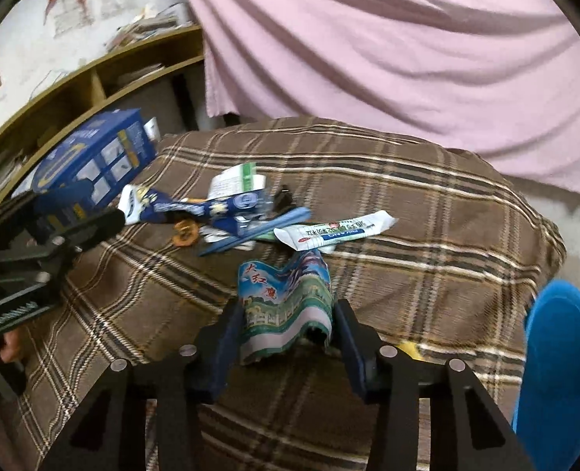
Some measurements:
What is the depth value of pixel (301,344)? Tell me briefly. Estimated at 11.0 centimeters.
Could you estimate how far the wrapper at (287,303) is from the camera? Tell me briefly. It's 11.5 centimeters away.
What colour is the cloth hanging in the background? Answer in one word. Pink
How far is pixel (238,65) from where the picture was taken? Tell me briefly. Approximately 68.1 centimeters.
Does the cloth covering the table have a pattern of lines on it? Yes, it has a pattern of pale lines.
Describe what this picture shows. Black gripper fingers reach toward a crumpled, multicoloured patterned item on a table covered with a brown striped cloth, with a small pile of wrappers and other odds and ends behind it.
